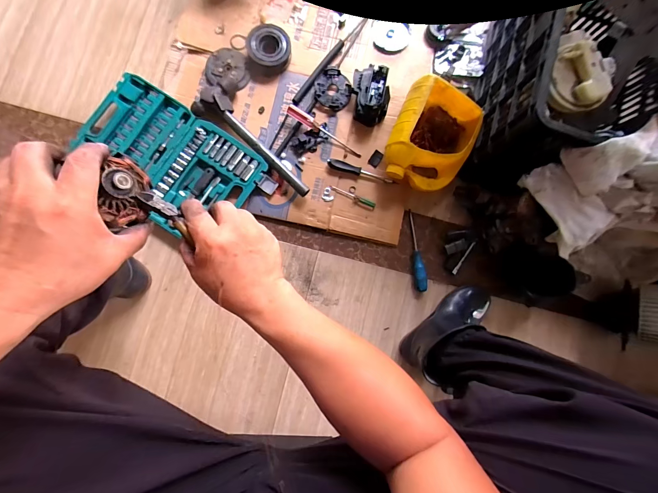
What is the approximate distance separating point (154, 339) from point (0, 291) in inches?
20.51

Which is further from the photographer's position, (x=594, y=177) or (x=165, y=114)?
(x=165, y=114)

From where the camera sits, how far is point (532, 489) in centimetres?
28.6

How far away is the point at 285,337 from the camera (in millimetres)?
291

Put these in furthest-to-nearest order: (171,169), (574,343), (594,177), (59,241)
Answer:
(574,343), (171,169), (594,177), (59,241)

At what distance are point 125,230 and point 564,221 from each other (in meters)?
0.664

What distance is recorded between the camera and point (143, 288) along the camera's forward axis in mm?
653

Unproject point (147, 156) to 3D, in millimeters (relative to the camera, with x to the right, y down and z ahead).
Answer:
(-405, -200, 677)

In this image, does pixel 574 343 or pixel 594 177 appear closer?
pixel 594 177

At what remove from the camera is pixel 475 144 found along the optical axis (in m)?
0.682

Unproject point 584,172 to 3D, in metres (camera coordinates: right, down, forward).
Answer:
(0.418, -0.121, 0.497)

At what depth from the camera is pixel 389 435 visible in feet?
0.920

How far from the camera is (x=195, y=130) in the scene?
68.4cm

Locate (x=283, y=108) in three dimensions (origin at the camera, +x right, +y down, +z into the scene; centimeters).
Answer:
(-11.1, -33.7, 73.7)

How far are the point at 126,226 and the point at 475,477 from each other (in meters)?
0.392

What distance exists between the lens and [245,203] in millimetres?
701

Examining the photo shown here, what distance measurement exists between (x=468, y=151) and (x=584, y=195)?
235mm

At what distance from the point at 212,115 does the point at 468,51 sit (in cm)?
65.3

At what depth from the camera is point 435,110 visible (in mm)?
731

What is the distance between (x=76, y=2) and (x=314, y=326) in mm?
1026

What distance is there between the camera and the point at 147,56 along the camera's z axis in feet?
2.451

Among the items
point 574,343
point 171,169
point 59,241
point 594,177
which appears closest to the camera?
point 59,241

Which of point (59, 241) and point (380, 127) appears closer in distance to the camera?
point (59, 241)
